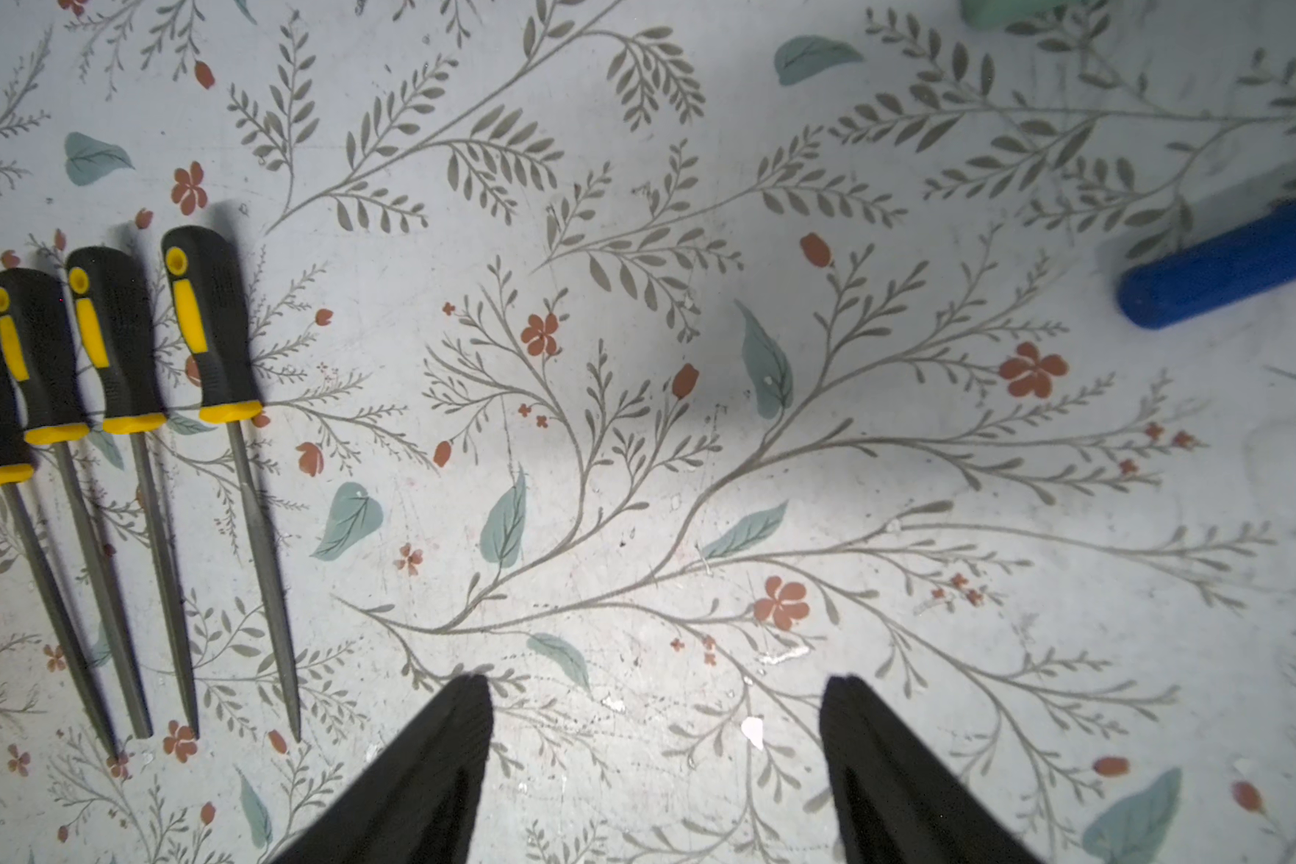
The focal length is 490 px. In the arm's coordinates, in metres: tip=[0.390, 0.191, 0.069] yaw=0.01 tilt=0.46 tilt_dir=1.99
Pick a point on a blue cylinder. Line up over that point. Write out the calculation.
Blue cylinder: at (1236, 262)
Spot straight below the gripper: (702, 584)
Offset right in the picture ≈ 0.124 m
Offset up in the picture ≈ 0.084 m
Picture right, in the arm's axes = (cos(yaw), sin(yaw)) = (cos(0.01), sin(0.01)) = (1.000, 0.010)
Picture up, in the arm's axes = (-sin(yaw), cos(yaw)) = (-0.010, 1.000)
Move = offset right × picture right + offset up × picture up = 0.124 × (1.000, 0.010) + 0.084 × (-0.010, 1.000) = (0.123, 0.085) m
Goal = tip + move = (0.390, 0.191) + (0.123, 0.085) = (0.513, 0.276) m
Distance to move = √(0.123² + 0.085²) = 0.150 m
Lined up to begin with (within 0.02 m)? 0.150 ≥ 0.02, so no
